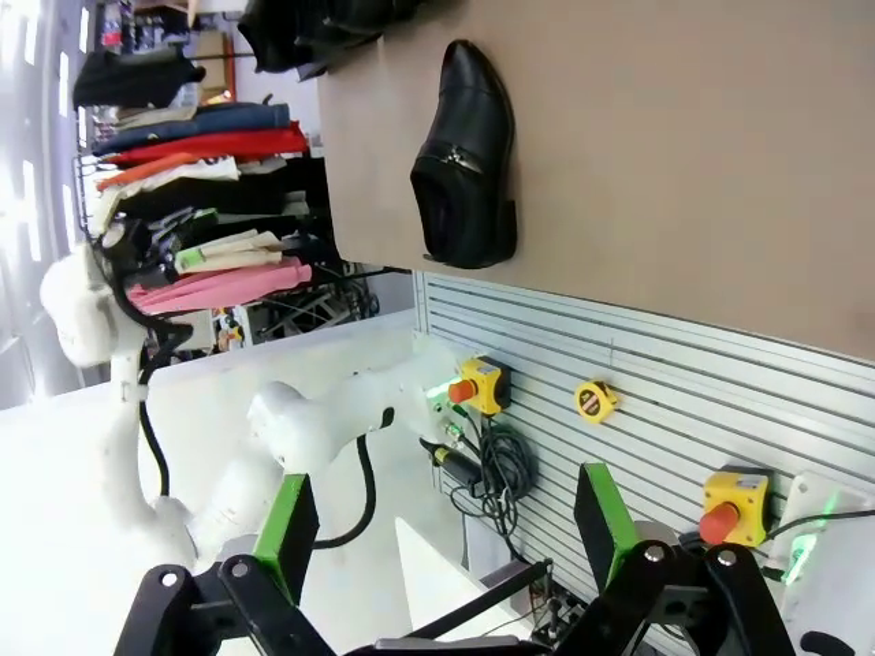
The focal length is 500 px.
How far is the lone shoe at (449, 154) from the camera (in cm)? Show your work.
True span: about 10.3 cm
Endpoints: (417, 155), (510, 153)
Span in the image = sqrt((510 - 417)^2 + (155 - 153)^2) = 93 px
Depth = focal length * true span / span in the image = 500 * 10.3 / 93 = 55.4 cm
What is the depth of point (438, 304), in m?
1.013
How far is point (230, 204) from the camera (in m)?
1.661
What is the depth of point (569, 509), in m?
0.812
